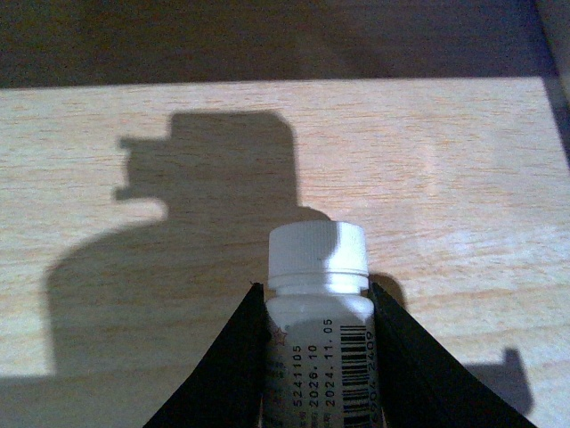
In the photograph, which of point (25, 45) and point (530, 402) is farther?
point (25, 45)

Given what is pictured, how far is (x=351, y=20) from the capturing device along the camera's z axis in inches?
6.05

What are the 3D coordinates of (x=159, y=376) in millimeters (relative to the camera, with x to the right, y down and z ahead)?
(-39, 50, 111)

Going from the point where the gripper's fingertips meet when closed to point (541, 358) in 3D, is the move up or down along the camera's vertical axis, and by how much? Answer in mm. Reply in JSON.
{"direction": "down", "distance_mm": 24}

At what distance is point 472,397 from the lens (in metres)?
0.061

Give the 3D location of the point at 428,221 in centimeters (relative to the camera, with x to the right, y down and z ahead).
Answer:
(5.2, 0.1, 12.9)

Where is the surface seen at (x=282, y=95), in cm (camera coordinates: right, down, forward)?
(-0.1, -4.9, 14.1)

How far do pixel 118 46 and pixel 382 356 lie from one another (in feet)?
0.495

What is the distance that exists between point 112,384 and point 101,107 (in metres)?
0.100

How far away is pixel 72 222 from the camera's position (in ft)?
0.404

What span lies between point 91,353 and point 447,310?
11.8 cm

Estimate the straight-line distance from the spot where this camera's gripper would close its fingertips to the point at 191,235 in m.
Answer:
0.049

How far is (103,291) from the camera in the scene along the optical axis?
4.62 inches

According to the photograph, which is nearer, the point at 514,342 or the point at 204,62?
the point at 514,342

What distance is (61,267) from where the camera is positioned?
11.9 centimetres

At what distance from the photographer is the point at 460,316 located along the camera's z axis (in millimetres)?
120

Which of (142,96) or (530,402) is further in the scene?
(142,96)

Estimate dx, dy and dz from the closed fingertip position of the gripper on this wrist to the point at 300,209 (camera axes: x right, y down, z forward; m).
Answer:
(-0.002, -0.026, 0.028)

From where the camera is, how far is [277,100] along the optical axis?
140 mm

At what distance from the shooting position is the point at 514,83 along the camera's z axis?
0.485ft

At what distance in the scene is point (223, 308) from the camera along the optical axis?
117 mm

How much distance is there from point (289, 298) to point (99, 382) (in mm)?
72

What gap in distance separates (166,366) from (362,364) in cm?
6.6

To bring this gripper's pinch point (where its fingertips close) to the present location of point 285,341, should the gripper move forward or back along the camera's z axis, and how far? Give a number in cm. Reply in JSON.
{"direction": "back", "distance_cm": 2.1}

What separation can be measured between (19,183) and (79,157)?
0.074 ft
